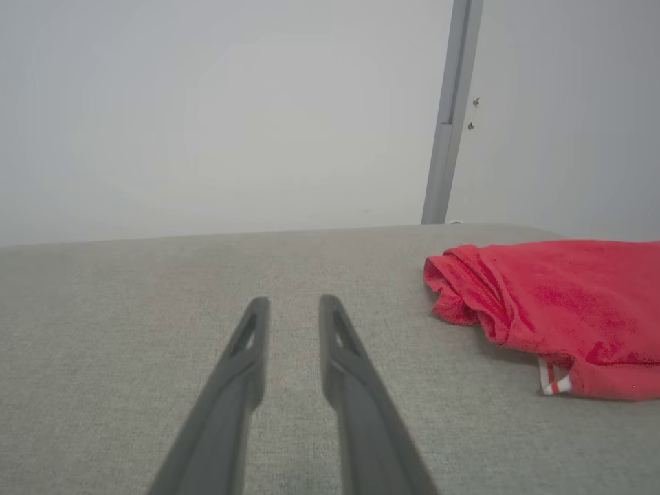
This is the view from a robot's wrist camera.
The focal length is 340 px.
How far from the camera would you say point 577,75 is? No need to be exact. 67 centimeters
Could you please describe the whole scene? A crumpled red piece of fabric with a red-and-white striped tag or trim lies on the right side of a grey surface. Two grey gripper fingers reach in from the bottom of the view. Behind the surface are pale walls or panels and a grey vertical post.
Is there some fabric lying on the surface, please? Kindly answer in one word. Yes
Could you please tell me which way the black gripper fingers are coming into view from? They're grey, and come from the bottom.
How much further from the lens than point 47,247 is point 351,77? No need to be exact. 12 centimeters
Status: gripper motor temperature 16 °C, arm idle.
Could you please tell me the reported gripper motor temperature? 16 °C
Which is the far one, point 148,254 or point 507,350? point 148,254
